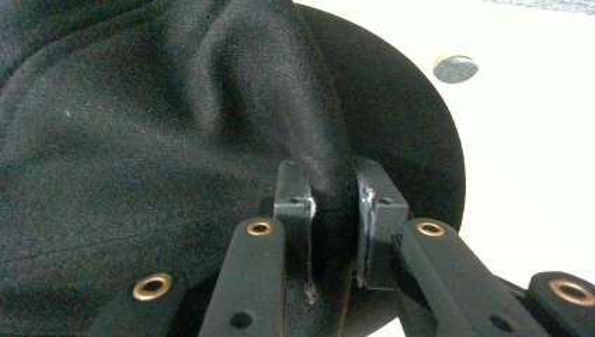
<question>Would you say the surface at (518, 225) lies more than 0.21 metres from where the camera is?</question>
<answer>yes</answer>
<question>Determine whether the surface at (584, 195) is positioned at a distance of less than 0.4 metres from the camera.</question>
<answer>yes</answer>
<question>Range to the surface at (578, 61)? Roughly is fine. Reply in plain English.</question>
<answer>About 0.31 metres.</answer>
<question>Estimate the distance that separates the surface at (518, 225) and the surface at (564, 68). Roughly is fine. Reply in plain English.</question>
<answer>About 0.17 metres.</answer>
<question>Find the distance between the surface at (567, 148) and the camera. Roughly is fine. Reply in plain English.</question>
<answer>That's 0.29 metres.</answer>
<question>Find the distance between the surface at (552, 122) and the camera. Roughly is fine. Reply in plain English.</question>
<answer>Approximately 0.30 metres.</answer>
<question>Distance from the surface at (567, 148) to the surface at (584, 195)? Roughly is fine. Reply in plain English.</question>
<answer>Roughly 0.05 metres.</answer>
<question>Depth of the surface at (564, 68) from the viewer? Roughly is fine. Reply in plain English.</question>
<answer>It's roughly 0.32 metres from the lens.</answer>
